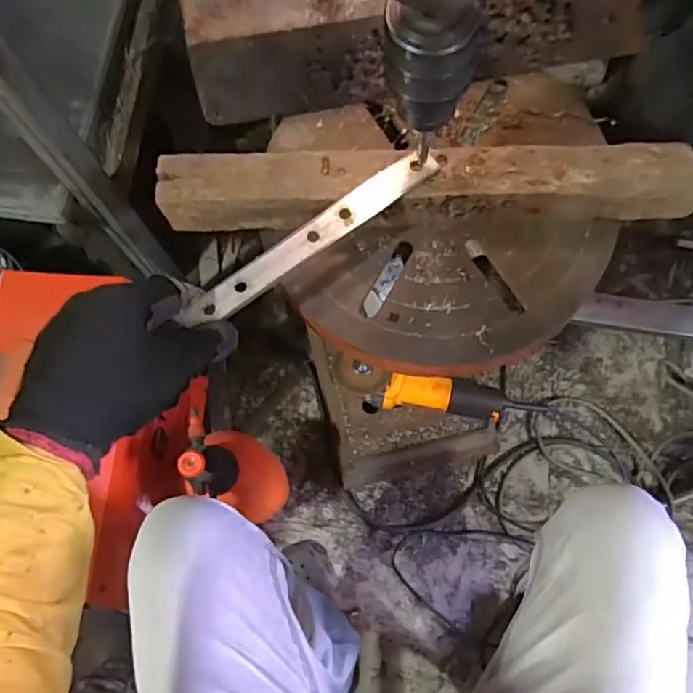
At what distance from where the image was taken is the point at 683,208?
457 millimetres

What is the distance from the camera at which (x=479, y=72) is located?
54.6 centimetres

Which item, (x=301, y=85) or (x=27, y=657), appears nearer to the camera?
(x=27, y=657)

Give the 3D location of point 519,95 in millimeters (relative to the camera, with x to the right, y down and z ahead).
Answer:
(161, -222, 541)

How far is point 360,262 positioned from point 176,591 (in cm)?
32.8

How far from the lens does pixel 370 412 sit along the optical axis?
3.071ft

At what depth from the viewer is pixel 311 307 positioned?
481 millimetres

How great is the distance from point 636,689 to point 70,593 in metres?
0.44

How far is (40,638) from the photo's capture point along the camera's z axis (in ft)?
0.96

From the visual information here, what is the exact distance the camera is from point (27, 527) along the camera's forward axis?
308 mm

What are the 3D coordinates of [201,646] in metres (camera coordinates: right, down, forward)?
(-0.122, 0.254, 0.431)

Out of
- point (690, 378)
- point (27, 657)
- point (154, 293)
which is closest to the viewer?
point (27, 657)

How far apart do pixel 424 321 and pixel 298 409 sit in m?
0.65

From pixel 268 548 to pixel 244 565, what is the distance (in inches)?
2.14

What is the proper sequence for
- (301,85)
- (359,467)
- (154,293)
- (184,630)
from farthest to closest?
1. (359,467)
2. (301,85)
3. (184,630)
4. (154,293)

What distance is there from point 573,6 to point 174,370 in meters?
0.43

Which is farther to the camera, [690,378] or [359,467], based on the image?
[690,378]

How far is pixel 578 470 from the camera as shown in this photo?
97.6 cm

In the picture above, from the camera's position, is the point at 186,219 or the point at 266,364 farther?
the point at 266,364

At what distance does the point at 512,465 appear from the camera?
38.97 inches

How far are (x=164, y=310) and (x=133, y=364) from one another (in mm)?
56

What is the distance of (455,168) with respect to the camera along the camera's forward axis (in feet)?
1.54

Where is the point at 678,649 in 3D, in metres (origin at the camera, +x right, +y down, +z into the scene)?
(0.309, 0.281, 0.448)
